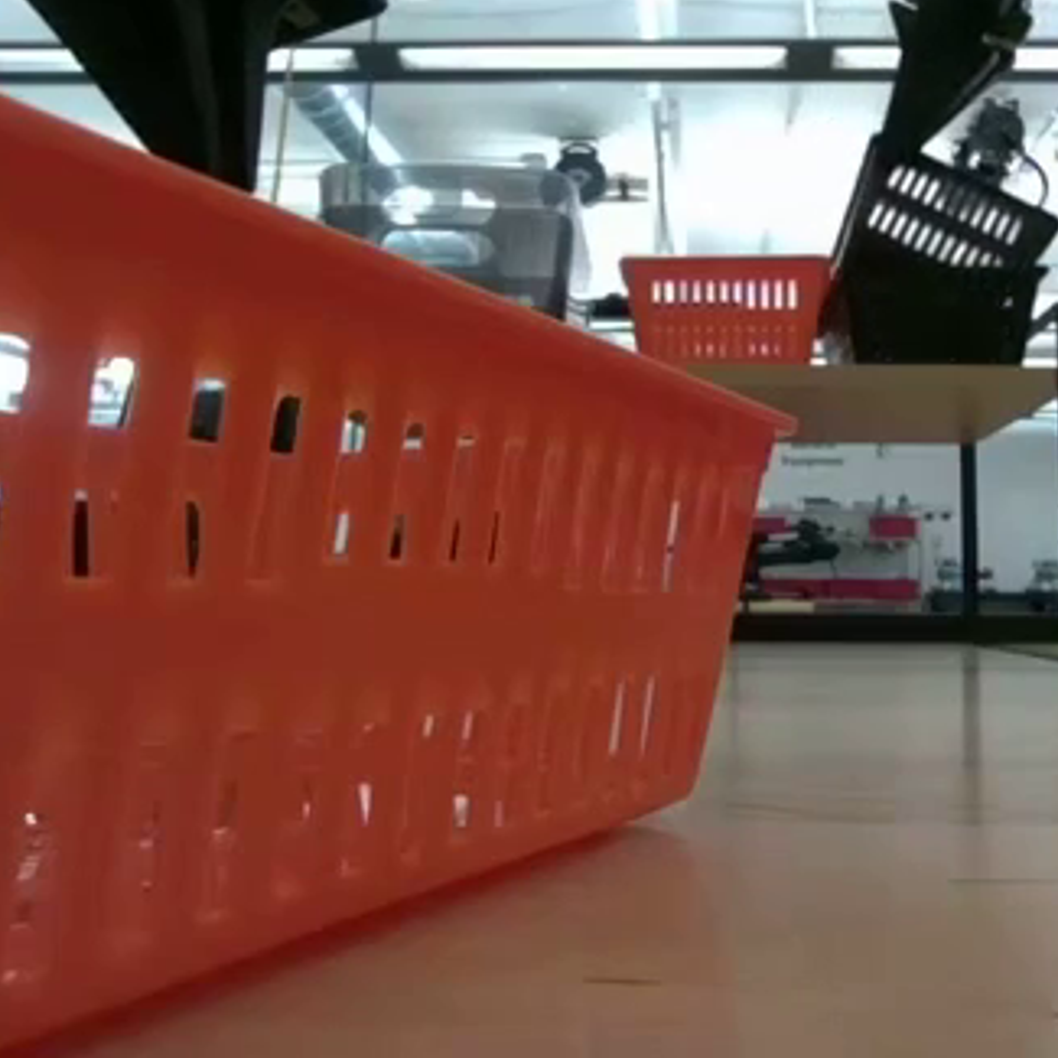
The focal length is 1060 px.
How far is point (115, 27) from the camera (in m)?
0.257
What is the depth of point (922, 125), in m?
0.546
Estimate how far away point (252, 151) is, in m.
0.287
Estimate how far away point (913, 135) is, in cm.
55.0
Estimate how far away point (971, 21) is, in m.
0.510
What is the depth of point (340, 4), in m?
0.362
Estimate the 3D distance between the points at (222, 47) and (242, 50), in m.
0.006
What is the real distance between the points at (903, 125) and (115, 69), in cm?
39.3
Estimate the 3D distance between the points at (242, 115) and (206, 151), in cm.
2.4
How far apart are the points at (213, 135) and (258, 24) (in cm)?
4.8
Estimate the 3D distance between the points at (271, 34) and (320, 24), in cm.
1.9
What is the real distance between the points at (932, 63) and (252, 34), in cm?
35.7
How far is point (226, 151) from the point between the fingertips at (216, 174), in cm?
1.1
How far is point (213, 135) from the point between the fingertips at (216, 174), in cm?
1.2
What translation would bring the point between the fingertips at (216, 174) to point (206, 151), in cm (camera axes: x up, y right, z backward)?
0.2, 0.3, 1.2
